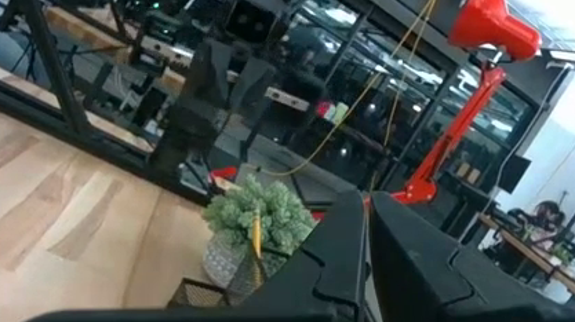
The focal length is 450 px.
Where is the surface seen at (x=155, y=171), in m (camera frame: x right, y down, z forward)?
(-0.213, 0.015, 0.763)

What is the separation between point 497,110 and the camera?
463.9 centimetres

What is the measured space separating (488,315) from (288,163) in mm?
4498

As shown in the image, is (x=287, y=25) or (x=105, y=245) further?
(x=105, y=245)

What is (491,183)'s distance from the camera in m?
4.292

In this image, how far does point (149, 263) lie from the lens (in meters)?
0.557

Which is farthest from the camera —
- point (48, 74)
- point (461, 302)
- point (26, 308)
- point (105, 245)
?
point (48, 74)

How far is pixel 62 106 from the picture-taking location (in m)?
0.728

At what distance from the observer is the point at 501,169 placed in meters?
4.263

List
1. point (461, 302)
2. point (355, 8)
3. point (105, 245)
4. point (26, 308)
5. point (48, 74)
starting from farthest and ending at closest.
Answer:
point (355, 8)
point (48, 74)
point (105, 245)
point (26, 308)
point (461, 302)

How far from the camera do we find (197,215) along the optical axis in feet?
2.444

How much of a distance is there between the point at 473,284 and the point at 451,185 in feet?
15.352

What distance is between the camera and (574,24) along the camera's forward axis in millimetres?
4116

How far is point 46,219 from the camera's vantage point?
53.3 centimetres

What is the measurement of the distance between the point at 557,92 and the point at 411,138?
1689mm

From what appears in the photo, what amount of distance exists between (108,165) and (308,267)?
0.723m

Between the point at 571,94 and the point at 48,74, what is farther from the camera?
the point at 571,94

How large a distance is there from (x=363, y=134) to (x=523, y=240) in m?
1.786

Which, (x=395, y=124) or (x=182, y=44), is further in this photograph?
(x=395, y=124)

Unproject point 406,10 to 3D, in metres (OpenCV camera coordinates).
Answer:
(1.179, -1.499, 4.303)

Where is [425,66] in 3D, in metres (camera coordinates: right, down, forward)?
(1.409, -0.963, 4.437)

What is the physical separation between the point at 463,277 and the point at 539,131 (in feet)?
17.002

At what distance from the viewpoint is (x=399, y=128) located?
4547 mm
